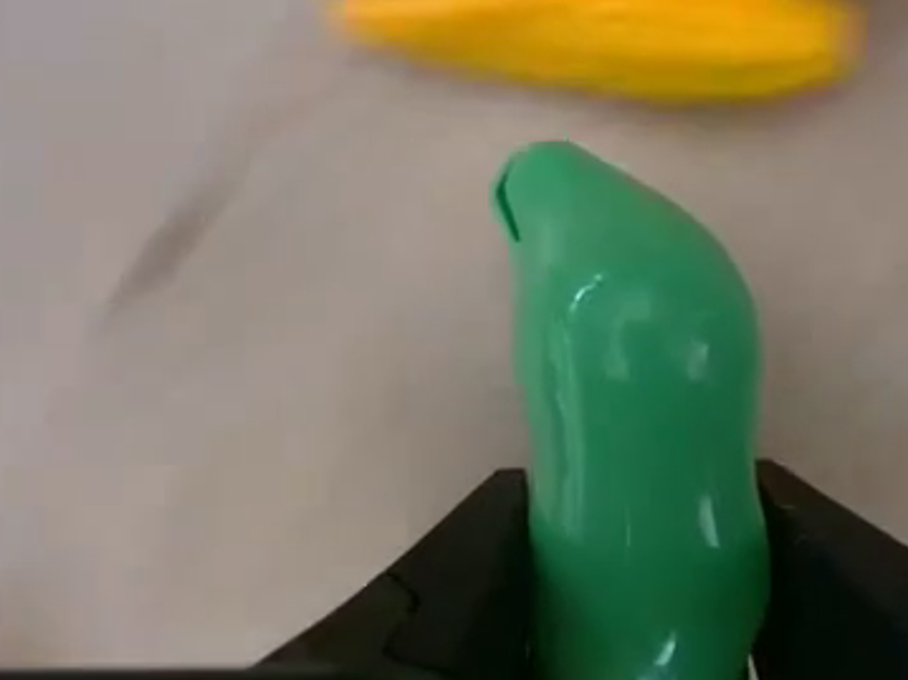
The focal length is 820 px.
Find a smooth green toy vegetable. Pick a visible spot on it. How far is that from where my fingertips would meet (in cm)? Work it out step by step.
Where the fingertips would meet: at (612, 505), depth ≈ 11.0 cm
Smooth green toy vegetable: at (638, 332), depth ≈ 7.7 cm
Forward = object depth − fingertip depth = 7.7 − 11.0 = -3.3 cm
Right of the fingertips ≈ -0.1 cm
Down from the fingertips ≈ -2.2 cm
Distance = √(forward² + right² + down²) = √((-3.3)² + (-0.1)² + (-2.2)²) = 4.0 cm
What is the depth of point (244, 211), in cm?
12.0
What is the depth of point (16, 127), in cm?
12.4
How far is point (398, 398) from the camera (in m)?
0.119
